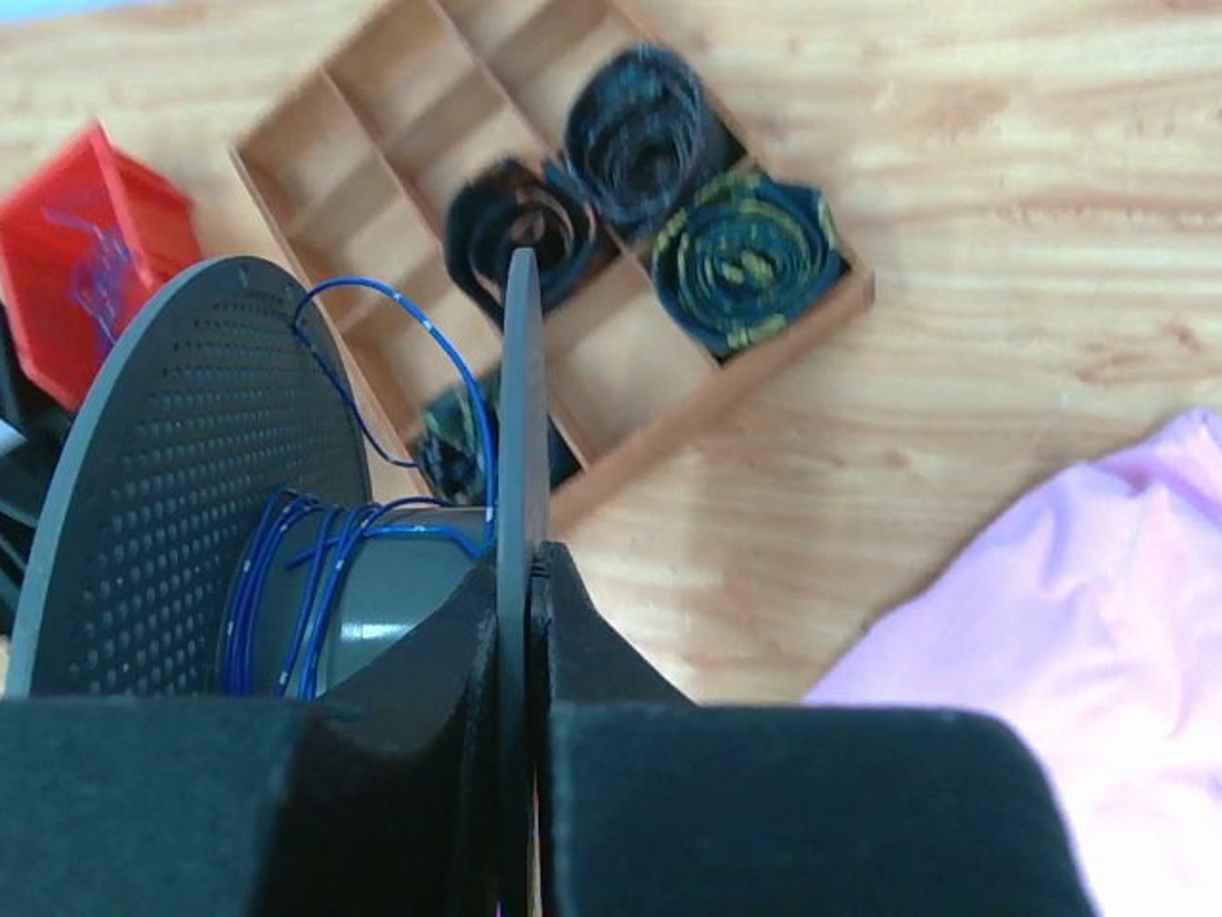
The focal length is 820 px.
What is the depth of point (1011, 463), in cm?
40.5
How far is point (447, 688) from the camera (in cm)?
8.1
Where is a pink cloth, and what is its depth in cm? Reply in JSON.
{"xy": [1158, 635], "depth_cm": 35.0}
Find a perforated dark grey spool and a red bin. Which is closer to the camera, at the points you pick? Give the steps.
Perforated dark grey spool: at (214, 421), depth: about 15.3 cm
Red bin: at (90, 230), depth: about 62.2 cm
Compare the depths: 15.3 < 62.2
Answer: perforated dark grey spool
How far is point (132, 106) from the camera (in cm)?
67.3
